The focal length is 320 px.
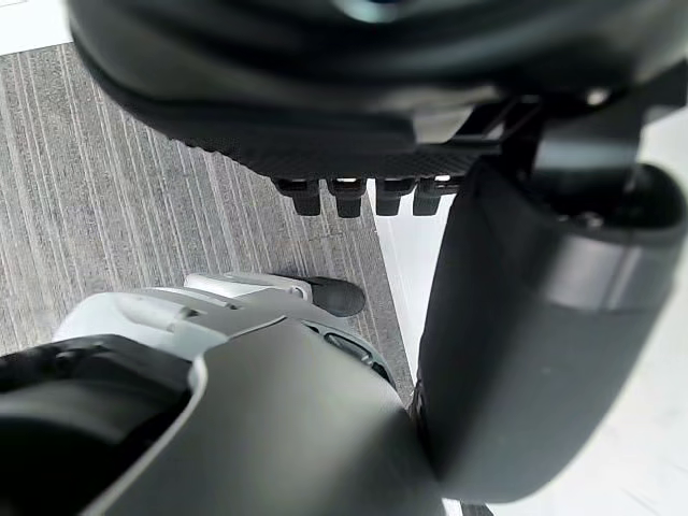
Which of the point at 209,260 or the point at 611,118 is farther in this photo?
the point at 209,260

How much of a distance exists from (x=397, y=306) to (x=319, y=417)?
54.1 cm

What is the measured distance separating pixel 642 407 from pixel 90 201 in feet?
2.359

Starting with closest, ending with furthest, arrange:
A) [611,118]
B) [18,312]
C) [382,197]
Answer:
[611,118]
[382,197]
[18,312]

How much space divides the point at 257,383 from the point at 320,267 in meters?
0.529

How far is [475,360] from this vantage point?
51 mm

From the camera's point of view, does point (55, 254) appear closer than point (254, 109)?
No

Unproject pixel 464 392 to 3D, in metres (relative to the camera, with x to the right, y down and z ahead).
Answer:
(0.018, 0.020, 0.055)

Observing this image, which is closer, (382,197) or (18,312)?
(382,197)

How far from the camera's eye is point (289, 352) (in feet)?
0.252

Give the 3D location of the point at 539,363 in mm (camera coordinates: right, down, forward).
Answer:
(25, 12, 44)

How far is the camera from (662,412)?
0.168 meters

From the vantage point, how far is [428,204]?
0.122m

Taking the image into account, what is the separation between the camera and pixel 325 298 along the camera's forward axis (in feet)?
1.897

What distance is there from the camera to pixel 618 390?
1.84 inches

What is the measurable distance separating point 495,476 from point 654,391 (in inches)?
6.76

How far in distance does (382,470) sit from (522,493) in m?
0.029

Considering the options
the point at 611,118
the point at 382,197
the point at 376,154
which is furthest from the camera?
the point at 382,197

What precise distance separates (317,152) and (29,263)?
2.253 ft

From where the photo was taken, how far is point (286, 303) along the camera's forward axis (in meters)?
0.162

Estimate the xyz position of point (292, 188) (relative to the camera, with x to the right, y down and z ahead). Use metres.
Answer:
(-0.025, -0.032, 0.121)

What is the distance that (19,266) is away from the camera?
50.7 centimetres

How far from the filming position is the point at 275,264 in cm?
57.4
